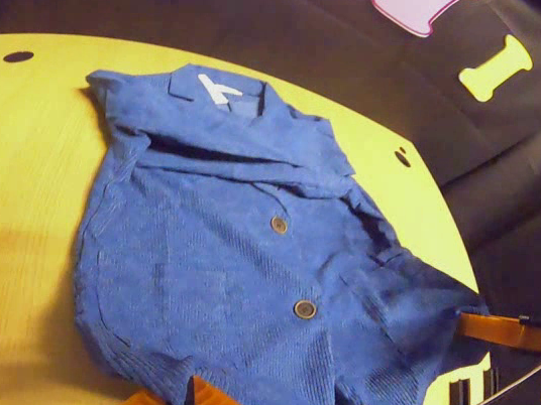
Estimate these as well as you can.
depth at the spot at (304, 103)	64.4cm
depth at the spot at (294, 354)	25.5cm
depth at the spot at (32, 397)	14.8cm
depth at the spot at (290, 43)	55.0cm
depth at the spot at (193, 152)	35.9cm
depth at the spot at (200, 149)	35.9cm
